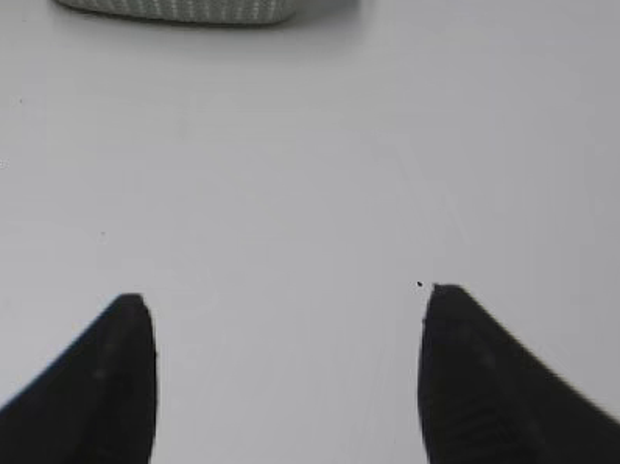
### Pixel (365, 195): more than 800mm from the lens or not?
Nope.

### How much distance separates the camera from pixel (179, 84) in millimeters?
447

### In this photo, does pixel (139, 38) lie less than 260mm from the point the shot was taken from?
Nope.

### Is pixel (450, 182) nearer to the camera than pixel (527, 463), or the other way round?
pixel (527, 463)

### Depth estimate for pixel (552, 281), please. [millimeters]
381

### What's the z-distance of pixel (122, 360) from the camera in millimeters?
99

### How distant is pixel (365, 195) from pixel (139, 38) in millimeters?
181

